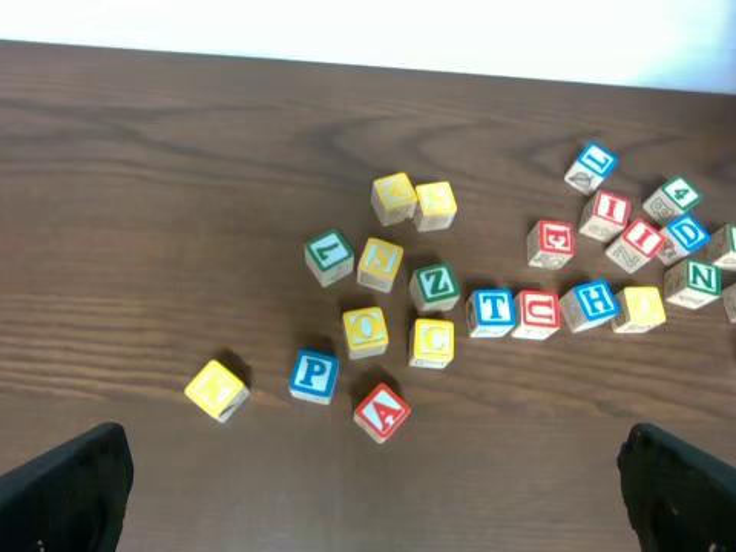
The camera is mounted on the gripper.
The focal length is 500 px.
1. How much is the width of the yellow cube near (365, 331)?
Roughly 31 millimeters
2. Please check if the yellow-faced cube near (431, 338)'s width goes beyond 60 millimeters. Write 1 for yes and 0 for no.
0
